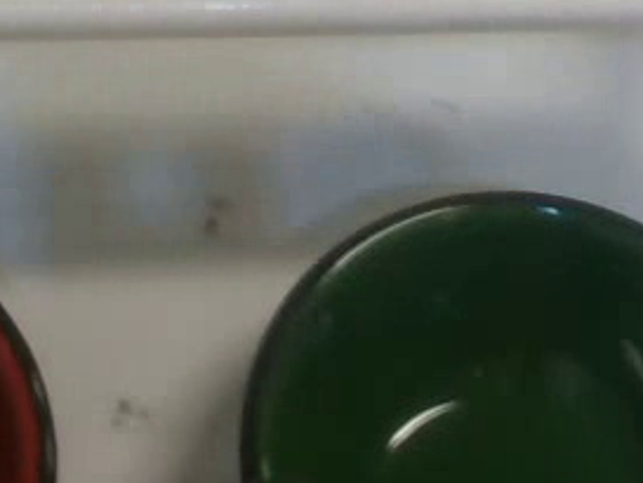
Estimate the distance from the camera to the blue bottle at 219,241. blue bottle not visible
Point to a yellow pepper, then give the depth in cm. not found
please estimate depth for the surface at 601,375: 42.6 centimetres
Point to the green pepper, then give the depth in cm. no green pepper in this image
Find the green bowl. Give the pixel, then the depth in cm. 540,458, 42.2 centimetres
